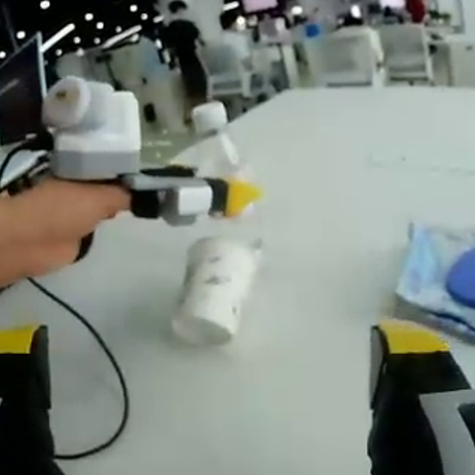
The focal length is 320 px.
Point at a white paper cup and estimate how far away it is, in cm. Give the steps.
Pixel: (215, 285)
Edge pixels: (183, 282), (247, 298)
Apparent size = sqrt((247 - 183)^2 + (298 - 282)^2) = 66 px
True size: about 5.7 cm
Distance = focal length * true size / apparent size = 320 * 5.7 / 66 = 27.6 cm
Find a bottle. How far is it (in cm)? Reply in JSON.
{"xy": [212, 146], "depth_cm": 31.3}
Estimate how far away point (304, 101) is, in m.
0.967
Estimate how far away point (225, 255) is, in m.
0.279
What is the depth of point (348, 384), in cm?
18.9
